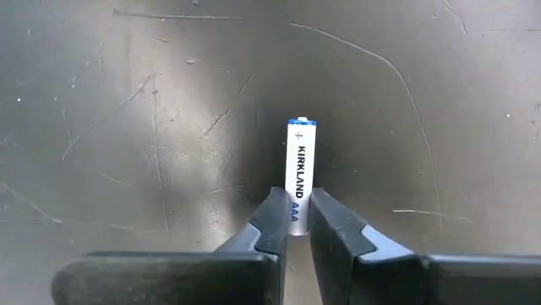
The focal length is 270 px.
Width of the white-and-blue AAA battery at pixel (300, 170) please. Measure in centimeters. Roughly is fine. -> 1 centimeter
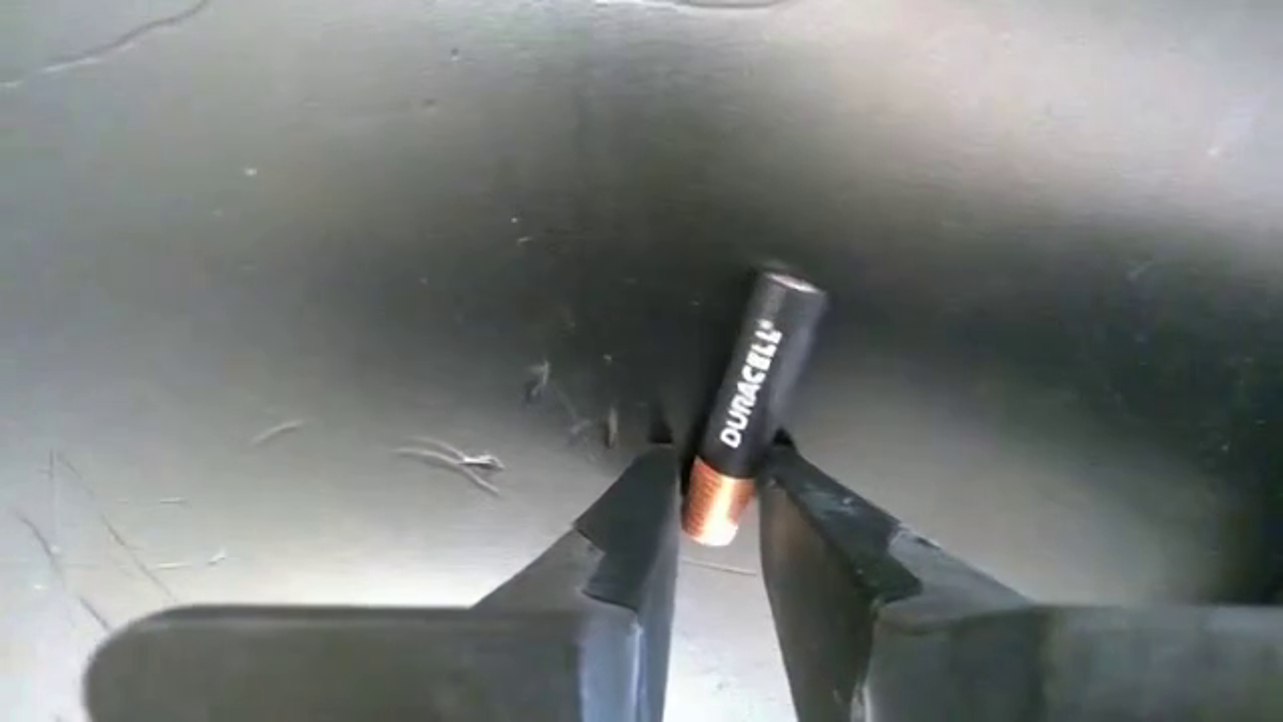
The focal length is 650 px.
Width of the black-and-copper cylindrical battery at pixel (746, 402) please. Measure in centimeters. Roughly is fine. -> 1 centimeter
